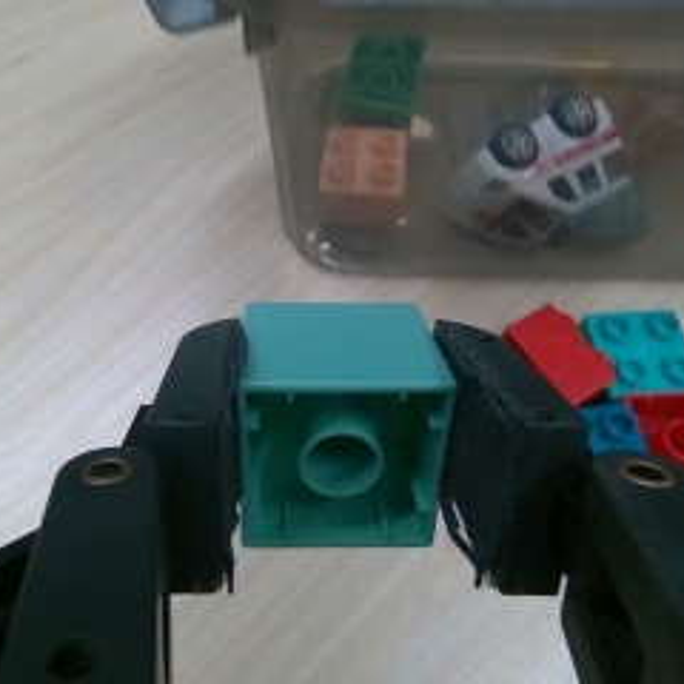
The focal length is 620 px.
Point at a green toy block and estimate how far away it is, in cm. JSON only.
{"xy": [346, 383], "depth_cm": 9.2}
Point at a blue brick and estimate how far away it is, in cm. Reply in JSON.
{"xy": [639, 337], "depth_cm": 20.9}
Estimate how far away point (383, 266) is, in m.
0.235
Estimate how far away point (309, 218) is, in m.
0.212
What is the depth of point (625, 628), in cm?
6.4
